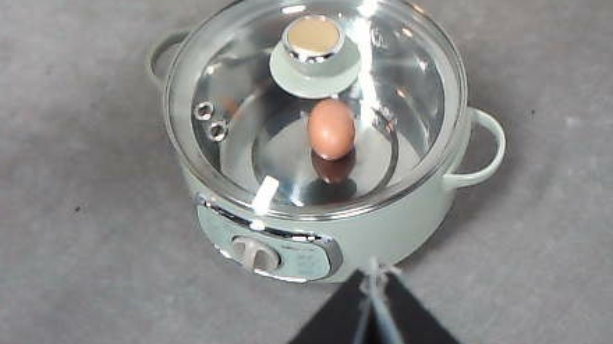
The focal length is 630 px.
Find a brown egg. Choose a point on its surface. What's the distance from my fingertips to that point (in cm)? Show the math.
Where the fingertips would meet: at (378, 283), depth ≈ 13.4 cm
Brown egg: at (332, 121), depth ≈ 52.9 cm
Forward = object depth - fingertip depth = 52.9 - 13.4 = 39.5 cm
Right of the fingertips ≈ -3.9 cm
Down from the fingertips ≈ -6.0 cm
Distance = sqrt(forward^2 + right^2 + down^2) = sqrt(39.5^2 + (-3.9)^2 + (-6.0)^2) = 40.1 cm
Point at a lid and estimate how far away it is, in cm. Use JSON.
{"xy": [298, 45], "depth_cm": 44.7}
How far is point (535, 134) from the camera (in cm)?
63.6
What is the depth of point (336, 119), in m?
0.53
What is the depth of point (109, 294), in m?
0.54
